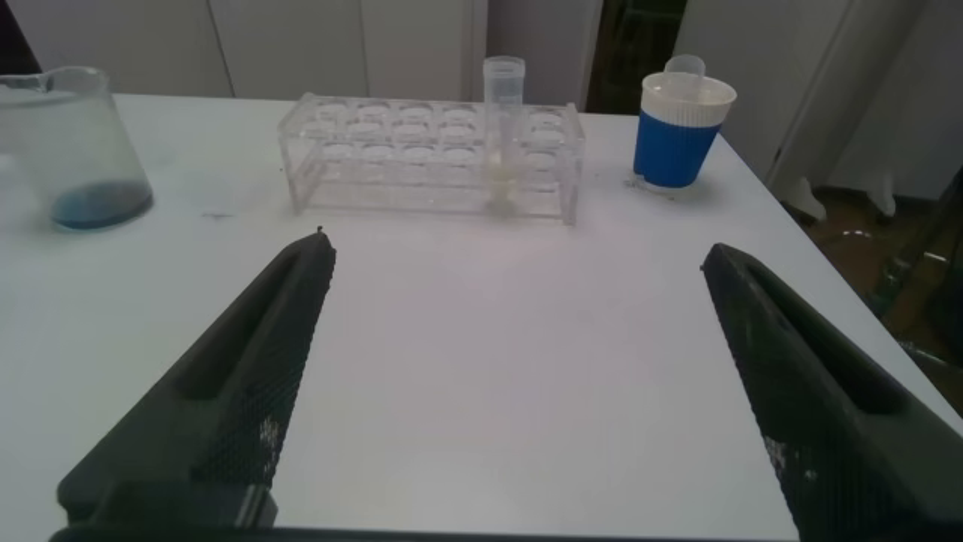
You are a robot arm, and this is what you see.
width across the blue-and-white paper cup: 65 millimeters
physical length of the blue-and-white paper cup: 97 millimeters
